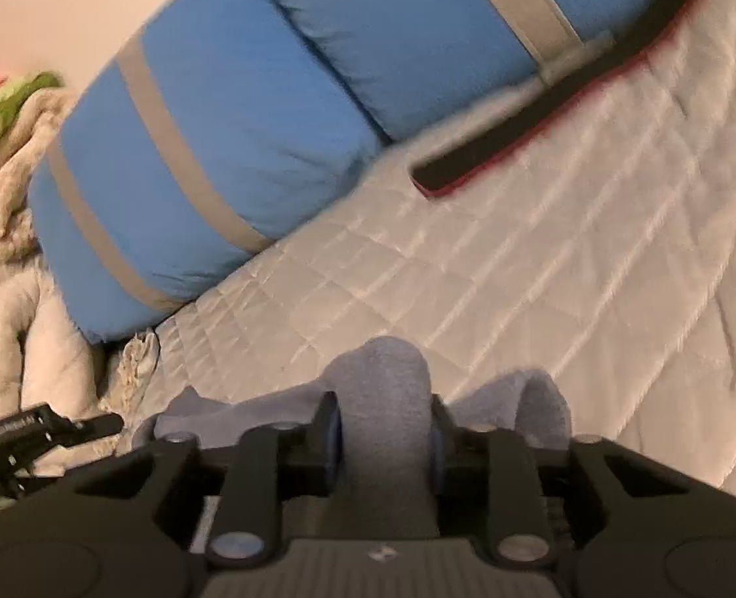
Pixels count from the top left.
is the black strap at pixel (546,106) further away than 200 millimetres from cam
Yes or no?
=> Yes
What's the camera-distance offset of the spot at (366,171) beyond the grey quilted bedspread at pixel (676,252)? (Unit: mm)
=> 298 millimetres
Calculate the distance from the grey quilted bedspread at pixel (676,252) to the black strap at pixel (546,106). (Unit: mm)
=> 180 millimetres
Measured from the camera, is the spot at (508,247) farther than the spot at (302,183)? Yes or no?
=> No
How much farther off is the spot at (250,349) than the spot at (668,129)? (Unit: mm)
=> 214 millimetres
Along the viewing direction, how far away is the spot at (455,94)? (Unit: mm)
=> 395 millimetres
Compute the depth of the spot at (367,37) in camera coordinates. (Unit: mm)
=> 388 millimetres
